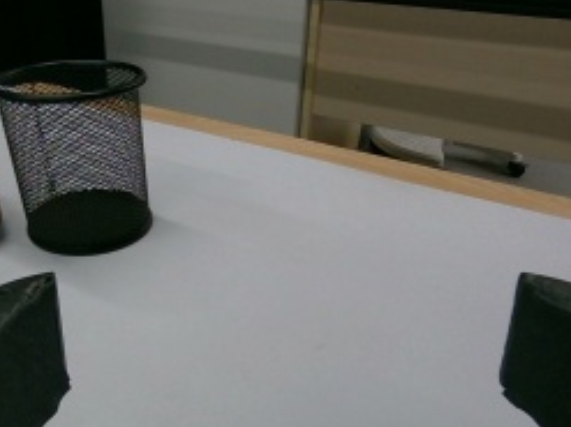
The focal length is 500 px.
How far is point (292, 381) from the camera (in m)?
0.227
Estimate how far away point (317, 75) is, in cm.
146.6
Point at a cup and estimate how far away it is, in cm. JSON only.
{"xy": [70, 100], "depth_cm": 26.0}
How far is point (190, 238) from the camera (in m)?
0.332
